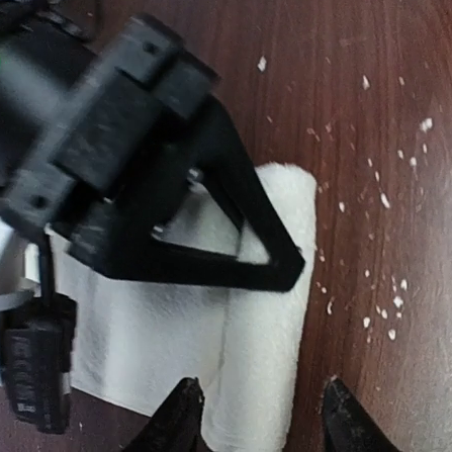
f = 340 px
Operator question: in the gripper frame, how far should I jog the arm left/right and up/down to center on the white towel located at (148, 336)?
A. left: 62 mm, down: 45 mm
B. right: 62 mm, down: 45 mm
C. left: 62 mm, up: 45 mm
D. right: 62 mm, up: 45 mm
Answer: A
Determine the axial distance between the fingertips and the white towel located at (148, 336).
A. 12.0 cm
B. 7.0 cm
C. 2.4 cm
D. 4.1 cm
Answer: B
